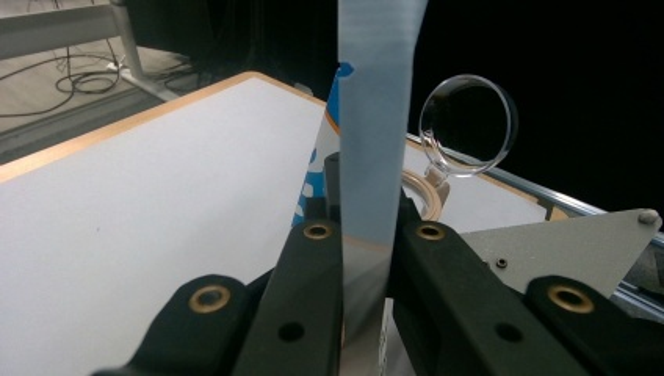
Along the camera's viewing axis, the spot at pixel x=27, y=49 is 141.9 cm out.
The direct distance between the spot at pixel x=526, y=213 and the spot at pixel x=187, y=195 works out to 41.1 cm.
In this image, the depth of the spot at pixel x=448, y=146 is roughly 29.0 cm.
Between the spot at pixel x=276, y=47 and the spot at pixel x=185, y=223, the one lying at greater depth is the spot at pixel x=276, y=47.
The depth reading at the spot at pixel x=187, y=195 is 37.6 cm.
